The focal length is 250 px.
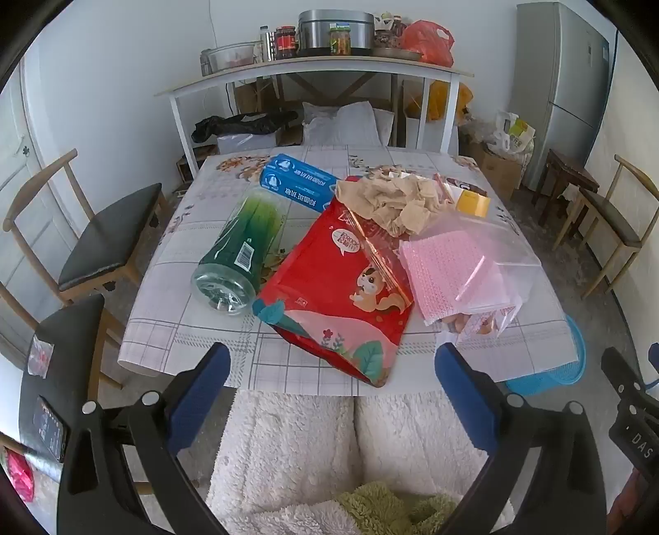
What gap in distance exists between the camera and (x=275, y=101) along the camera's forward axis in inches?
58.61

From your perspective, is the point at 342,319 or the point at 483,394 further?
the point at 342,319

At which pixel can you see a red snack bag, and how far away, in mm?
[341, 288], 245 mm

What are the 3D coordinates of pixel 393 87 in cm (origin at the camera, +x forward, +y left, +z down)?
(121.1, -39.5, -118.7)

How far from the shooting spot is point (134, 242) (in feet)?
1.583

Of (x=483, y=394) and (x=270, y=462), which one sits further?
(x=270, y=462)

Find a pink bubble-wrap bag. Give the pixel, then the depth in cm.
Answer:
[448,268], 20.8 cm

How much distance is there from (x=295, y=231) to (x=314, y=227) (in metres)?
0.099

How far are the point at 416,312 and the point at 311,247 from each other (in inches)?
5.02

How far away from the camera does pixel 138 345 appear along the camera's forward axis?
228mm

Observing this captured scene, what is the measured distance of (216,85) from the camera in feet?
2.235

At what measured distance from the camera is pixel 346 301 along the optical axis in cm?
24.2

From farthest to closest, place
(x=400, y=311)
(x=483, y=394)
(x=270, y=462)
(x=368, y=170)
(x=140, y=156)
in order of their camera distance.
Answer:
(x=140, y=156) → (x=368, y=170) → (x=400, y=311) → (x=270, y=462) → (x=483, y=394)

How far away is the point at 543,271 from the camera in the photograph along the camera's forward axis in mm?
287

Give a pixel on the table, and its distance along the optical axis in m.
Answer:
[173,338], 0.238 m

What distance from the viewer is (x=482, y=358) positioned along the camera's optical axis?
0.215 m

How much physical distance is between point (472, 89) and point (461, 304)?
215.1 cm

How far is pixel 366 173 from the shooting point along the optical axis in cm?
47.2

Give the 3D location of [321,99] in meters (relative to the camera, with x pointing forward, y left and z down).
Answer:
(1.400, 0.061, -1.202)

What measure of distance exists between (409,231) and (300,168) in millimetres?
156

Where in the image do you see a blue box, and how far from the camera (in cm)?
[298, 181], 29.0 cm

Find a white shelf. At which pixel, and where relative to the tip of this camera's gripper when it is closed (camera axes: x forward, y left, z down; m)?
(313, 66), offset (0.471, 0.054, -0.716)

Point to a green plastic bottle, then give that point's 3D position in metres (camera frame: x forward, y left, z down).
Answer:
[237, 255], at (0.230, 0.089, -0.021)
